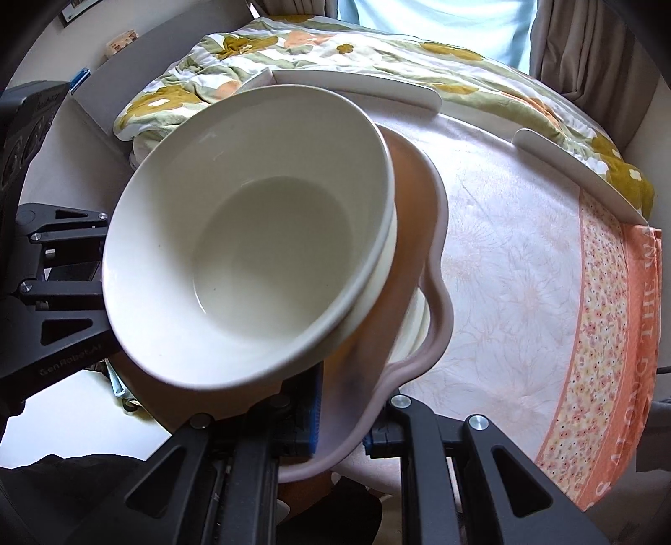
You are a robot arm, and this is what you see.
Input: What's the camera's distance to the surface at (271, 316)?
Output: Around 10.7 cm.
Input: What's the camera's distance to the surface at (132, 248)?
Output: Around 8.6 cm.
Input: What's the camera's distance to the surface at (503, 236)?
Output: Around 19.9 cm.
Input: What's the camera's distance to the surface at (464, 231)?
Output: Around 20.4 cm.
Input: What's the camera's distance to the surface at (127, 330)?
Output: Around 6.6 cm.
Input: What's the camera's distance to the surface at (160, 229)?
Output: Around 10.3 cm.
